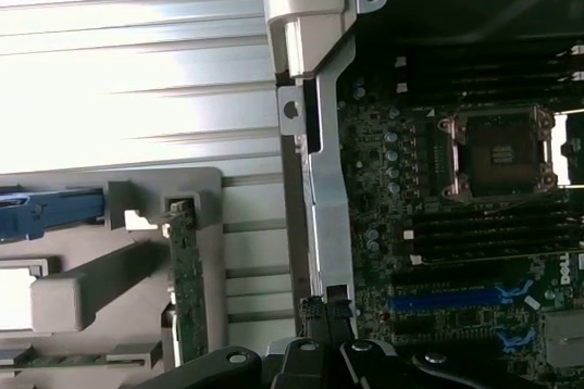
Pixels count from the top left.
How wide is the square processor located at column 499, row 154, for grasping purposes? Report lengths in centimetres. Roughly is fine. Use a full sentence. The breadth of the square processor located at column 499, row 154 is about 8 centimetres.
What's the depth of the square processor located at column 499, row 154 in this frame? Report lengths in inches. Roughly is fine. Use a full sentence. From the lens, the square processor located at column 499, row 154 is about 14 inches away.
